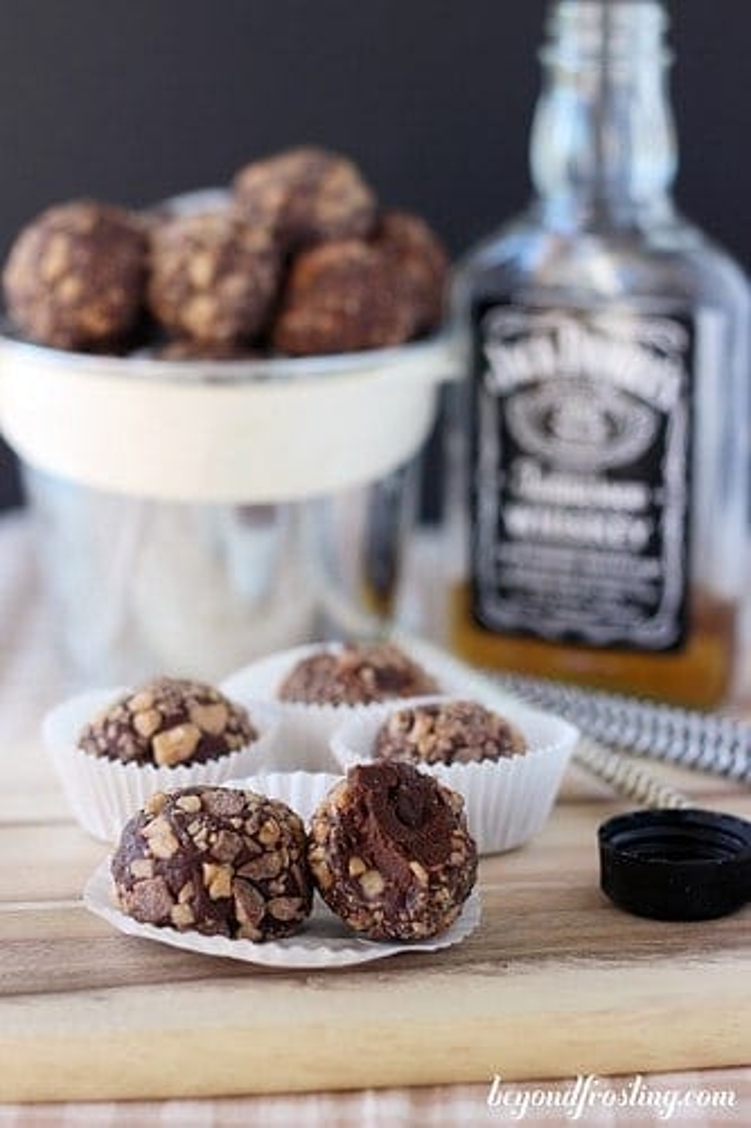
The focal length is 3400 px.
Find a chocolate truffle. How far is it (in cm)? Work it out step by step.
Pixel: (215, 865)
Endpoints: (116, 851), (310, 878)
Apparent span = √((310 − 116)² + (878 − 851)²) = 196 px
Real span ≈ 3.3 cm
Depth = focal length × real span / apparent span = 3400 × 3.3 / 196 = 57.2 cm
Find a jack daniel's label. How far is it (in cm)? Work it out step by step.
Pixel: (580, 474)
Endpoints: (576, 312), (589, 641)
Apparent span = √((589 − 576)² + (641 − 312)²) = 329 px
Real span ≈ 7.4 cm
Depth = focal length × real span / apparent span = 3400 × 7.4 / 329 = 76.5 cm
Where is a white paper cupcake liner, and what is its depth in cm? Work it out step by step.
Pixel: (319, 926)
Endpoints: (84, 889), (476, 921)
Apparent span = √((476 − 84)² + (921 − 889)²) = 393 px
Real span ≈ 6.7 cm
Depth = focal length × real span / apparent span = 3400 × 6.7 / 393 = 58.0 cm
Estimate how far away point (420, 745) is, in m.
0.629
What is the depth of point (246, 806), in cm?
57.8
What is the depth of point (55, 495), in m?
0.752
